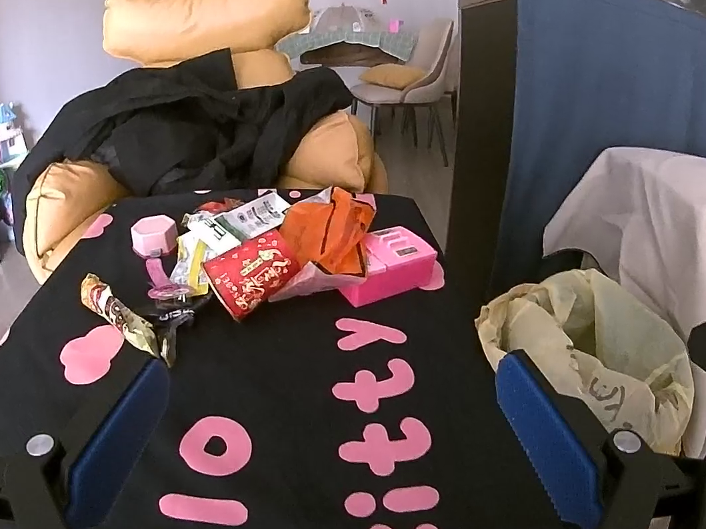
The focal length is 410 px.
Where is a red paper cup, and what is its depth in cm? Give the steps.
Position in the image: (248, 274)
Edge pixels: (217, 296), (286, 242)
Size in pixels = sqrt((286 - 217)^2 + (296 - 242)^2) = 88 px
True size: about 8.5 cm
Depth = focal length * true size / size in pixels = 410 * 8.5 / 88 = 39.6 cm
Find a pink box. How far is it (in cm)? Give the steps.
Position in the image: (400, 259)
Edge pixels: (374, 232), (395, 294)
Size in pixels = sqrt((395 - 374)^2 + (294 - 232)^2) = 65 px
True size: about 7.6 cm
Depth = focal length * true size / size in pixels = 410 * 7.6 / 65 = 47.9 cm
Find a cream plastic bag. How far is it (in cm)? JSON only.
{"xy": [600, 346], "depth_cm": 39.3}
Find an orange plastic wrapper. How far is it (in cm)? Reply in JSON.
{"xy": [326, 235], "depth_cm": 44.5}
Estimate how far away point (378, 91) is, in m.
2.22
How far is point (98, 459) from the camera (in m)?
0.07
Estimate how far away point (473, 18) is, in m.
0.74
